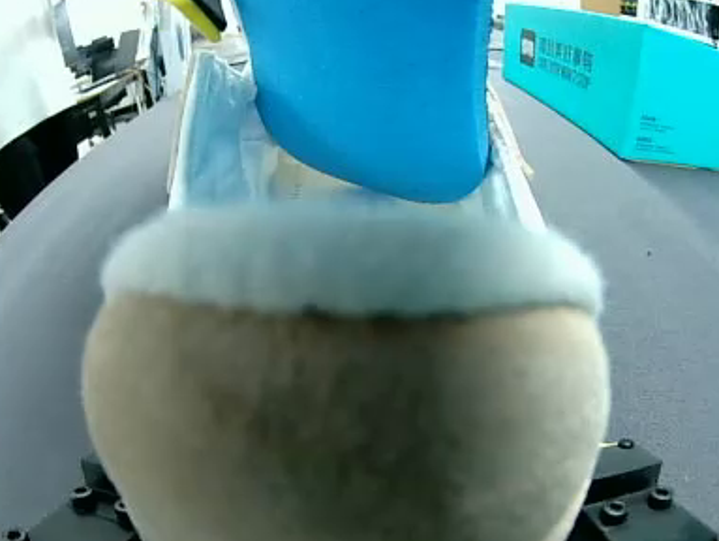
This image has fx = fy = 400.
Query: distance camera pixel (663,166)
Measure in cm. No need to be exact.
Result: 31 cm
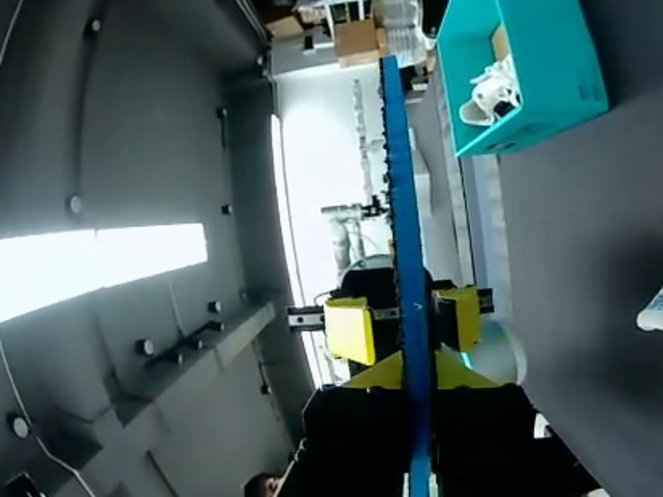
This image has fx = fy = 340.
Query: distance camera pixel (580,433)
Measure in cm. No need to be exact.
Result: 46 cm
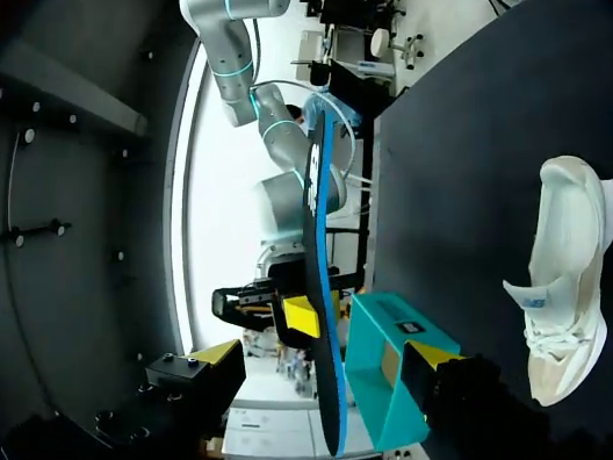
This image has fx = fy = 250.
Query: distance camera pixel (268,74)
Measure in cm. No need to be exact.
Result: 302 cm
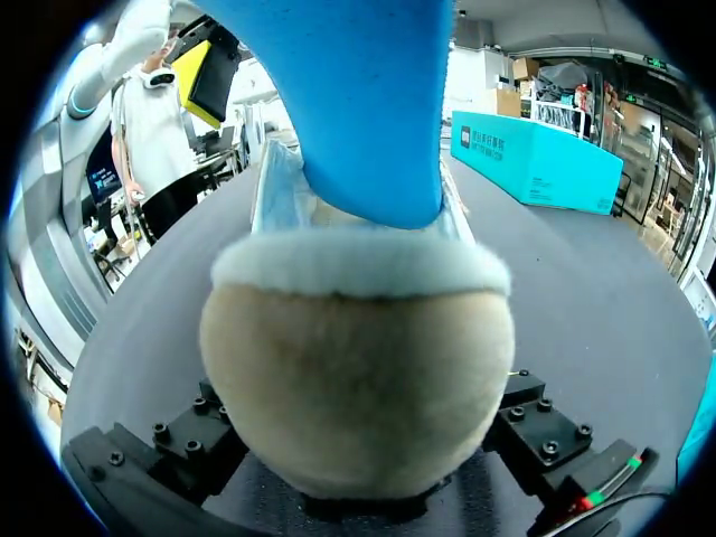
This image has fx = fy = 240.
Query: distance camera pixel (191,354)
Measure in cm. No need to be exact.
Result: 14 cm
